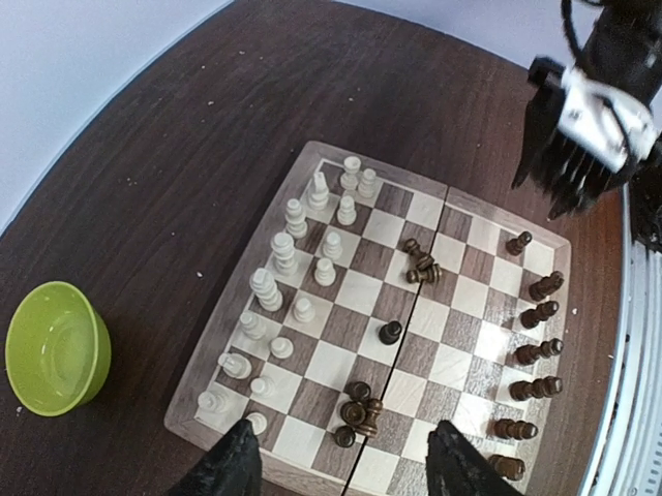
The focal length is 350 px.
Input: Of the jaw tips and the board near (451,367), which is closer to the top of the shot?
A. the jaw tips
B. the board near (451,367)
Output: B
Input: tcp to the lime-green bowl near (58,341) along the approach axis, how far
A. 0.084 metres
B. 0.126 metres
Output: B
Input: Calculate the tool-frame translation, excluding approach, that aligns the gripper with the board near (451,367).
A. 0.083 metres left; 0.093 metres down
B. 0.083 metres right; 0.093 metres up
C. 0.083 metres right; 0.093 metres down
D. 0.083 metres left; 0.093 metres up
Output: C
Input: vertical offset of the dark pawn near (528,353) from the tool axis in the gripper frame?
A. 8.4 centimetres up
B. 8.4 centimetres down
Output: B
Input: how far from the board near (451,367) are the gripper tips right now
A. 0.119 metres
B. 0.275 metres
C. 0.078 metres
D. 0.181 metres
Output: D
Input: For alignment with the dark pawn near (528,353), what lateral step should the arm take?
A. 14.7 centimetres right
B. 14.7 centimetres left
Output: A
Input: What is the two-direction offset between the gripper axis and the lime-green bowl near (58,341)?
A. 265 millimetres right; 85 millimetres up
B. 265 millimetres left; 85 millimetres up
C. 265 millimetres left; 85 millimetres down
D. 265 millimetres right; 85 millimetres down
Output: C
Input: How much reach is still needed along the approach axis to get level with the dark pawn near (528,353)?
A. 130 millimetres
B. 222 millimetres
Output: A
